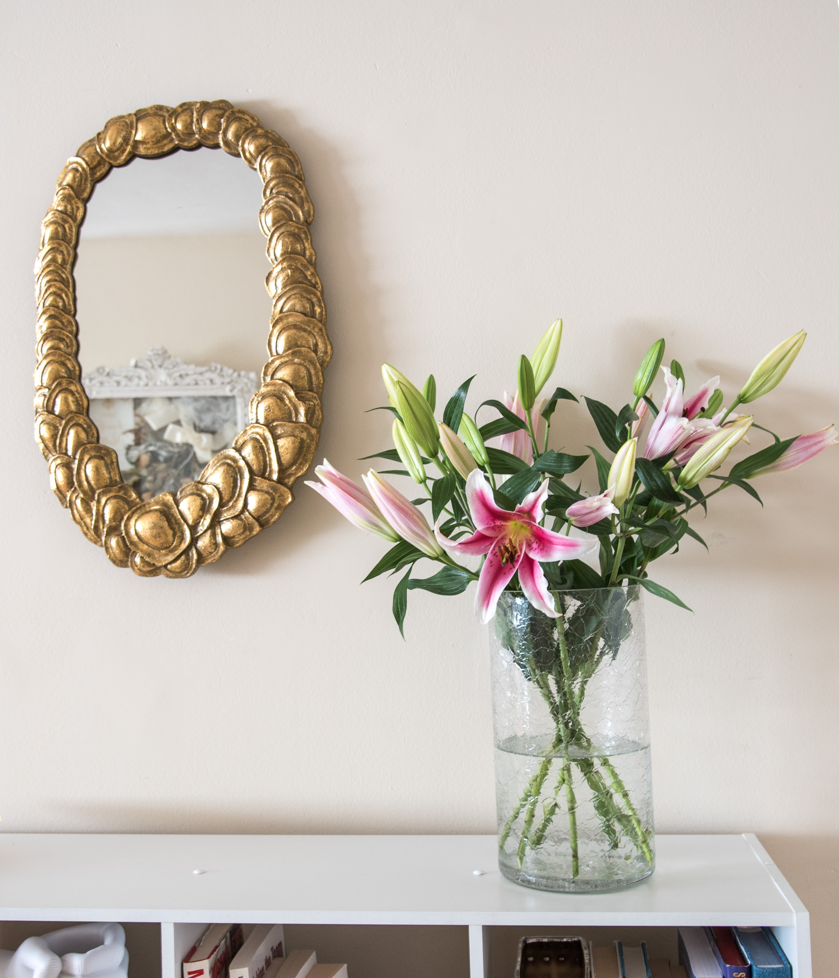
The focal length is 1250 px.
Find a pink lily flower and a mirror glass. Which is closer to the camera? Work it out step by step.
Pink lily flower: pixel (512, 546), depth ~ 113.2 cm
Mirror glass: pixel (171, 310), depth ~ 146.3 cm
Depths: 113.2 < 146.3
Answer: pink lily flower
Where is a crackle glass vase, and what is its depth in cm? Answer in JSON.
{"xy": [571, 740], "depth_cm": 122.7}
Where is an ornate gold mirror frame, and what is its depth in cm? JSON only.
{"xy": [285, 373], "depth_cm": 142.2}
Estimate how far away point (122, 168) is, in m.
1.485
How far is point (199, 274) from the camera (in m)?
1.462
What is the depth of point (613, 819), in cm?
122.5
